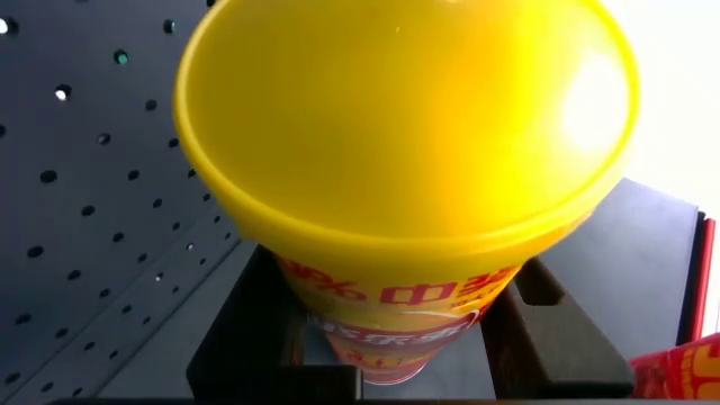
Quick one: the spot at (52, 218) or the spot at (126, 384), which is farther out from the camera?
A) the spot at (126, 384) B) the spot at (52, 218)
A
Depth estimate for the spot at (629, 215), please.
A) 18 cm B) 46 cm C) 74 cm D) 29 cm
D
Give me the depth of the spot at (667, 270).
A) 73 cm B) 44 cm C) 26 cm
C
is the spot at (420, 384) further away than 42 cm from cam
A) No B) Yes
A
